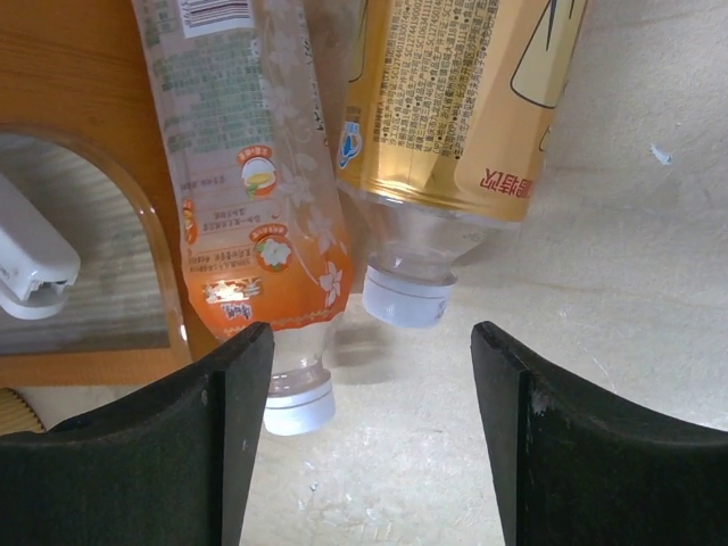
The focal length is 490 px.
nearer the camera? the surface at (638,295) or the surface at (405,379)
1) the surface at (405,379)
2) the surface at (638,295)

2

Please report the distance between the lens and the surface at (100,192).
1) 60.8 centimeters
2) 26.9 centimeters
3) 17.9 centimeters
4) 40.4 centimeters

2

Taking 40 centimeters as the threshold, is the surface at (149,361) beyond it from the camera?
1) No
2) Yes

1

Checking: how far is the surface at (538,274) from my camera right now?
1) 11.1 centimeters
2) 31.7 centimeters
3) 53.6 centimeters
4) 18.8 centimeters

4

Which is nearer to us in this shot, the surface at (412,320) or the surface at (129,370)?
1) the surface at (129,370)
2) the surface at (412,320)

2

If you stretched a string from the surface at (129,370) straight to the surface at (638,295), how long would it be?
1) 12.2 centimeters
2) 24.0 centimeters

2

